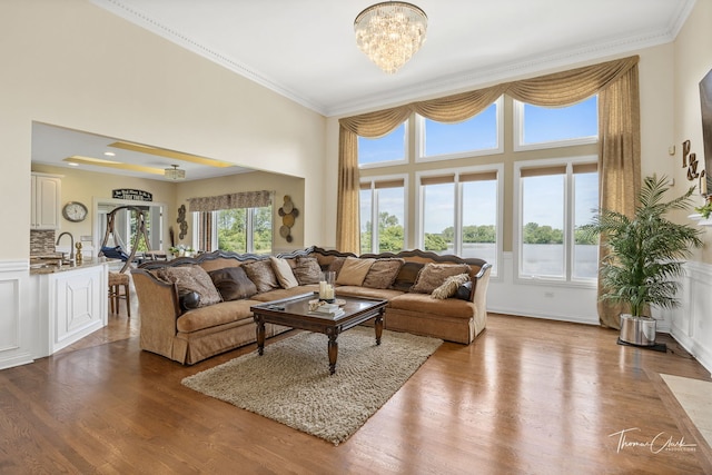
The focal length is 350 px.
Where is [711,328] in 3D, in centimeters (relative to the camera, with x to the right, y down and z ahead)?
(321, 82, 319)

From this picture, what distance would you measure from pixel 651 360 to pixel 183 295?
457cm

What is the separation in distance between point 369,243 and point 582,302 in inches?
134

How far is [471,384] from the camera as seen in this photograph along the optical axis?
2.88 metres

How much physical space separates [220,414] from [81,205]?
7.97m

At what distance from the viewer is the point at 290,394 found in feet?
8.66

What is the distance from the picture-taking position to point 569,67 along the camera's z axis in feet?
15.8

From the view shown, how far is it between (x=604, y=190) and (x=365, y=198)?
3673 millimetres

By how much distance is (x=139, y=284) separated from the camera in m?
3.58

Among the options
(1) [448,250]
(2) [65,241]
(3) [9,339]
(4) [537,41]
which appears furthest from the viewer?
(2) [65,241]

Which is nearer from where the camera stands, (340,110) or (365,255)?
(365,255)

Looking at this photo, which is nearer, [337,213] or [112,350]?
[112,350]

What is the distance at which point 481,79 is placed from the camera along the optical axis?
5.37 meters

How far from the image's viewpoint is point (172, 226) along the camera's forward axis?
9750 mm

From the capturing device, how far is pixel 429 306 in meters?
4.06

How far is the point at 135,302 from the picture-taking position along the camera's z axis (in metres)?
6.02

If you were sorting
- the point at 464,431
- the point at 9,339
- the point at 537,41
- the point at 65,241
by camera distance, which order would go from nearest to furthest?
the point at 464,431 → the point at 9,339 → the point at 537,41 → the point at 65,241

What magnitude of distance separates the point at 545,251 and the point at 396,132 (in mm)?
3157

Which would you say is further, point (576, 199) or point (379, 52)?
point (576, 199)

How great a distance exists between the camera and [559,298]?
4.99 meters

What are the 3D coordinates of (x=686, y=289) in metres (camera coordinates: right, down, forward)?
(3.57, 0.56, 3.80)

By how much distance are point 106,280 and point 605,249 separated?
6505 mm

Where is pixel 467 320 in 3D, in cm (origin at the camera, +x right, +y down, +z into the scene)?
(123, 92, 387)
